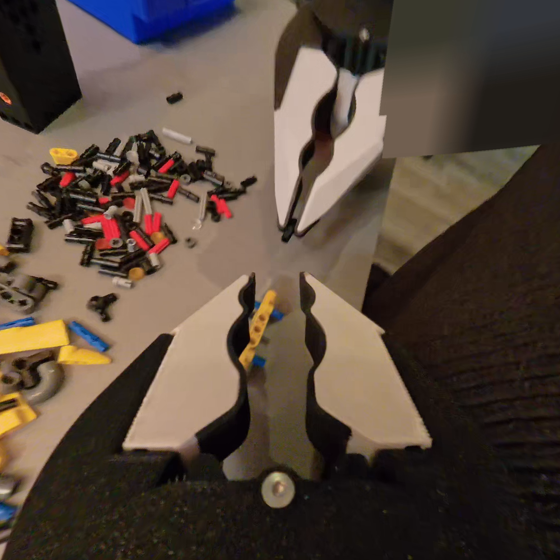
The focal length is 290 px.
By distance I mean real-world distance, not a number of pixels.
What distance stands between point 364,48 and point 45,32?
0.20 m

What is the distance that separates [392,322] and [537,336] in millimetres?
90

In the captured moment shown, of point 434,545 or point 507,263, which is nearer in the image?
point 434,545

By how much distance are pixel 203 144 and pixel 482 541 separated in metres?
0.29

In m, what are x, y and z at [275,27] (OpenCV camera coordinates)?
(-0.005, -0.321, 0.406)

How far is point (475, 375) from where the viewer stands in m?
0.12

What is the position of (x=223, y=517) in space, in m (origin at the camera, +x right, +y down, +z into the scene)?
(-0.009, 0.040, 0.045)

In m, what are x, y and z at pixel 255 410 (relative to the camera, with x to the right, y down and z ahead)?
(-0.014, 0.079, 0.167)

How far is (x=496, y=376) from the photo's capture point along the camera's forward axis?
0.11 metres

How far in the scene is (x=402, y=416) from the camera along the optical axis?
6.6 centimetres

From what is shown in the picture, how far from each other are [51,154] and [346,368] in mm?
238

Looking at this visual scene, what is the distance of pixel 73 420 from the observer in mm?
139

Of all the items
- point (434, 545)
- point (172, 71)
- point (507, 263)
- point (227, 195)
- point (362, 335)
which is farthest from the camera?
point (172, 71)

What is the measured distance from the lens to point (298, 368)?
0.19 m

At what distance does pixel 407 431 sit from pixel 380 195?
0.28 meters

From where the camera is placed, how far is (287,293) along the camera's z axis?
215mm

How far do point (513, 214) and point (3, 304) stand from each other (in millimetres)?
270

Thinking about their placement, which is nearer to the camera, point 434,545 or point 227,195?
point 434,545

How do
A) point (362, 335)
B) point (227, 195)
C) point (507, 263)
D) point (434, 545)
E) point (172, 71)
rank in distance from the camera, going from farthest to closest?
point (172, 71), point (227, 195), point (507, 263), point (362, 335), point (434, 545)

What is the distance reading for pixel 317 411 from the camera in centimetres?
6.8

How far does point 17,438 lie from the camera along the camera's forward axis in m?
0.13

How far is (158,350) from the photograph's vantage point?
86mm

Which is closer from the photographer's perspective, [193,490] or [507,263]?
[193,490]
